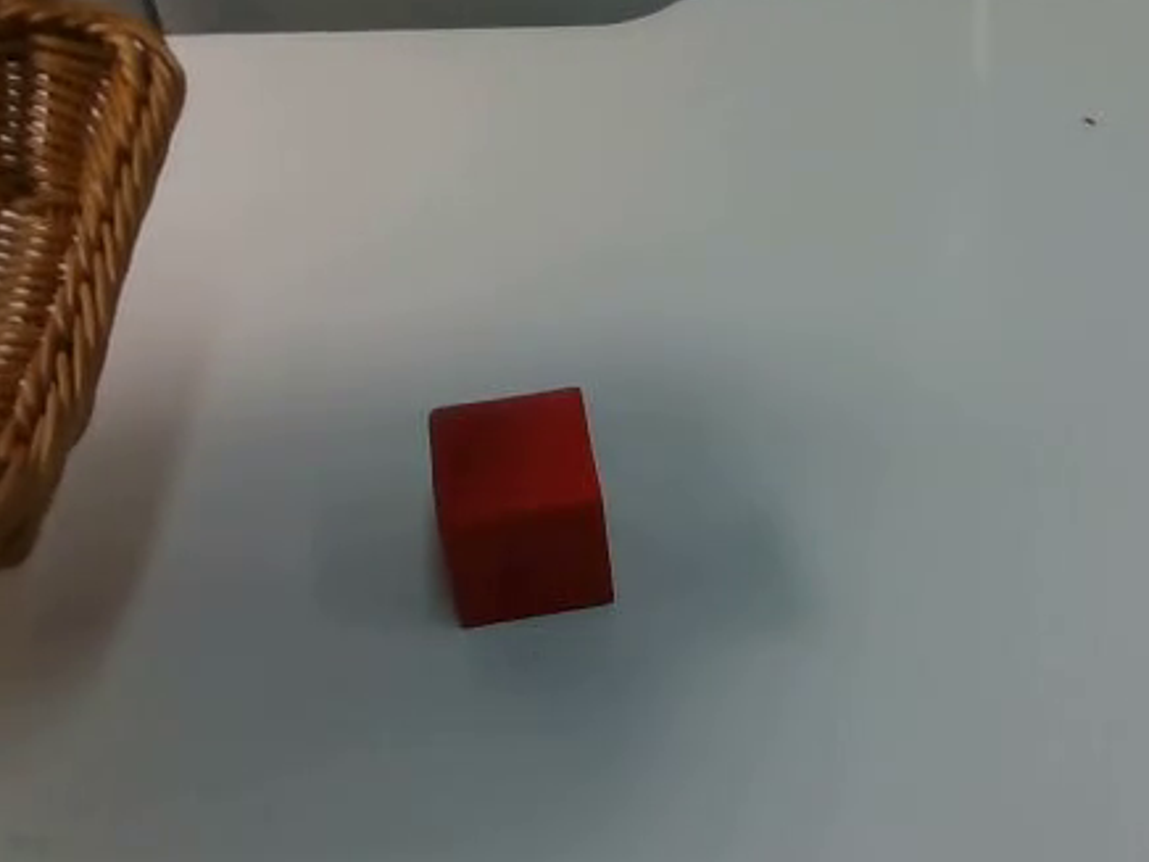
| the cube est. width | 1.9 inches |
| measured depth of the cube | 18.2 inches |
